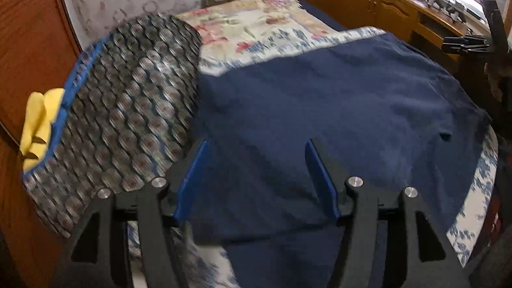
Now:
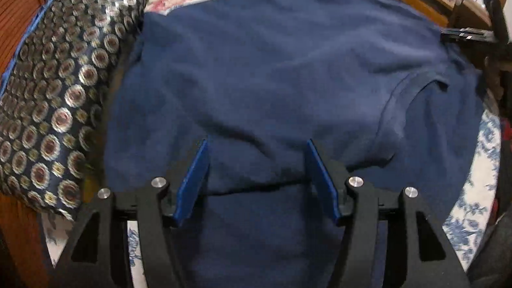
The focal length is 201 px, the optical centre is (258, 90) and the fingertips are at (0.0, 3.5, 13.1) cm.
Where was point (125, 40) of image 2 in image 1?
[193, 112]
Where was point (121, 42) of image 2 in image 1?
[192, 116]
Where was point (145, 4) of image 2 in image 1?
[197, 65]
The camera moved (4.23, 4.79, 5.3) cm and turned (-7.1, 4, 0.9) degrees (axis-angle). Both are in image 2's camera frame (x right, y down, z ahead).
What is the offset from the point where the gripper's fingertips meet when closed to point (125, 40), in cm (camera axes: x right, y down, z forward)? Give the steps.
In image 1: (193, 112)
Lens distortion: too large to triangulate
Estimated depth ~ 16.6 cm
Right of the camera ~ -13.6 cm
Down from the camera ~ -5.1 cm
Offset = (right, down, depth) - fingertips = (-13.6, -5.1, 16.6) - (0.0, 3.5, 13.1) = (-13.6, -8.6, 3.5) cm
Between the fingers? no
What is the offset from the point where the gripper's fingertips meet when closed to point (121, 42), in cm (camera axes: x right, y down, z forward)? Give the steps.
In image 1: (192, 116)
Lens distortion: too large to triangulate
Estimated depth ~ 15.9 cm
Right of the camera ~ -13.4 cm
Down from the camera ~ -4.7 cm
Offset = (right, down, depth) - fingertips = (-13.4, -4.7, 15.9) - (0.0, 3.5, 13.1) = (-13.4, -8.2, 2.8) cm
Between the fingers? no
